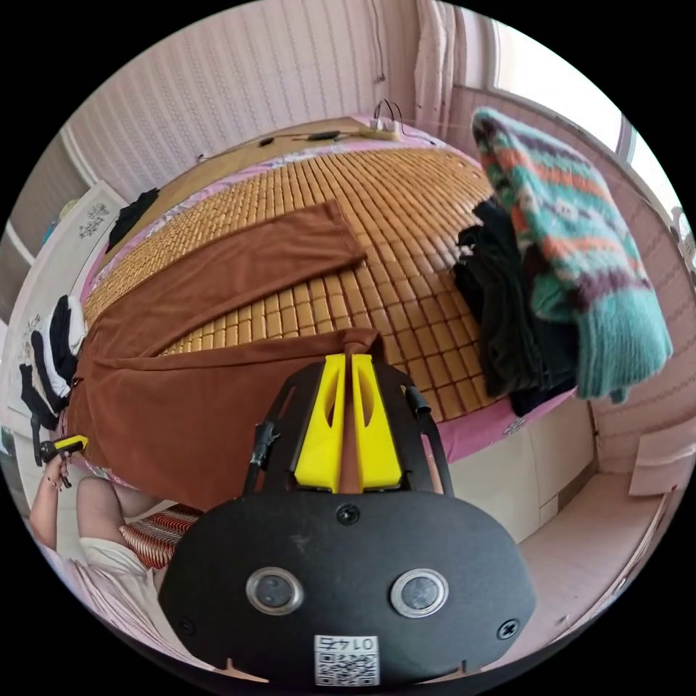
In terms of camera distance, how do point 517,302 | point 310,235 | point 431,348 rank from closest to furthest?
point 517,302 < point 431,348 < point 310,235

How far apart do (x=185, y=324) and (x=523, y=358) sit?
0.55 metres

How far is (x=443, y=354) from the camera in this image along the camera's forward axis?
25.2 centimetres

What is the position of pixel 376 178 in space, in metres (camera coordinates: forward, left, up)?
(0.419, -0.076, 0.469)

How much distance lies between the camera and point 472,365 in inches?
9.49

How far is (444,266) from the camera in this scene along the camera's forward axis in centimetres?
29.6

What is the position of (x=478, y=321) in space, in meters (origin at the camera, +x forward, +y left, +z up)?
(0.256, -0.187, 0.048)

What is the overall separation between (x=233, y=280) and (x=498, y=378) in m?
0.45

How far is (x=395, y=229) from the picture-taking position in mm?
336

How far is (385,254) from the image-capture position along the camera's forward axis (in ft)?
1.03

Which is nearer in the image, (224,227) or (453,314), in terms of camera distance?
(453,314)

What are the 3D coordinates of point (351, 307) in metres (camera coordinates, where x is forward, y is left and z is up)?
(0.286, -0.005, 0.069)

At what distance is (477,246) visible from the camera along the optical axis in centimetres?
22.3

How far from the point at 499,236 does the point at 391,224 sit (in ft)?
0.74

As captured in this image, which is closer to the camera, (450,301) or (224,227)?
(450,301)

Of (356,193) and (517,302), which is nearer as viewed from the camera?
(517,302)

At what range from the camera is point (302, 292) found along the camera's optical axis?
30.6 cm

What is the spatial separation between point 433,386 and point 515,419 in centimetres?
14.6

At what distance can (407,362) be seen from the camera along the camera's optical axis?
0.25m

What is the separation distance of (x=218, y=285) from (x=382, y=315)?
1.048ft

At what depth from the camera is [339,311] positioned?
0.29 m

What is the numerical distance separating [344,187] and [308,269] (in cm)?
30.2

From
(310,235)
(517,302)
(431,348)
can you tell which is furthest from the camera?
(310,235)
